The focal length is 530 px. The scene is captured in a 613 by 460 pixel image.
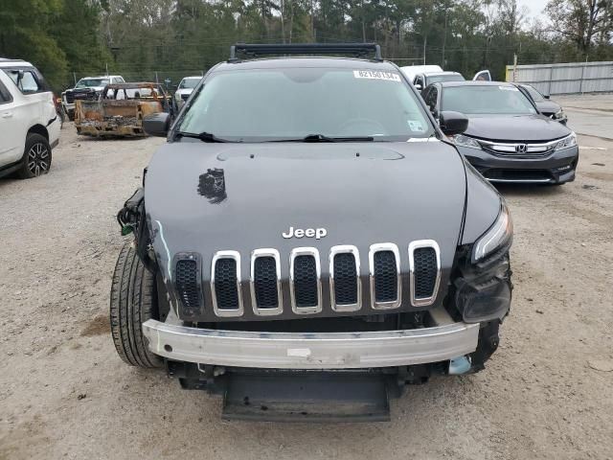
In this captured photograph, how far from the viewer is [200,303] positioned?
2.21 metres

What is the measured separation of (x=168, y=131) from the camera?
3861 millimetres

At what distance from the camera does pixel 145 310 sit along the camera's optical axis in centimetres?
267

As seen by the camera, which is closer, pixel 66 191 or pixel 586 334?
pixel 586 334

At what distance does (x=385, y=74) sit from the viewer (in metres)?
3.87

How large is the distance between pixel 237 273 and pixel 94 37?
38.1 metres

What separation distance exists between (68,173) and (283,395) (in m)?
8.59

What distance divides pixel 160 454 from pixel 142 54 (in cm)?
5280

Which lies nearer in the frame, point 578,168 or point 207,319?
point 207,319

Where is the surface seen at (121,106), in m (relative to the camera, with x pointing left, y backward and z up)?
(4.97, -14.30, 3.30)

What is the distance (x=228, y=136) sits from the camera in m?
3.30

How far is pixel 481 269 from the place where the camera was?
7.68ft

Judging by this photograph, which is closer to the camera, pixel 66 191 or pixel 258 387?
pixel 258 387

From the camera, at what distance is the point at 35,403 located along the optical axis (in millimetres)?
2920

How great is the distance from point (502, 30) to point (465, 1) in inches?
246

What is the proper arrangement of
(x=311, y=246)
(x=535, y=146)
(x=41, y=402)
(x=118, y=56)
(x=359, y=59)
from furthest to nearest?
(x=118, y=56) → (x=535, y=146) → (x=359, y=59) → (x=41, y=402) → (x=311, y=246)

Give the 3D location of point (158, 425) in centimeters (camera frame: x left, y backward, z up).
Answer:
(76, -274, -100)

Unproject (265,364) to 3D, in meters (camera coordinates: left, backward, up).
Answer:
(0.17, -2.17, -0.55)

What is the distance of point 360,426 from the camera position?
272 cm

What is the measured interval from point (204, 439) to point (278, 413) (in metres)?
0.53

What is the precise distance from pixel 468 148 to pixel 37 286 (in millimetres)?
5508

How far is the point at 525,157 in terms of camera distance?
7.09 m

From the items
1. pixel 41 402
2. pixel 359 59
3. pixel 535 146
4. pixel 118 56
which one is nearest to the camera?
pixel 41 402
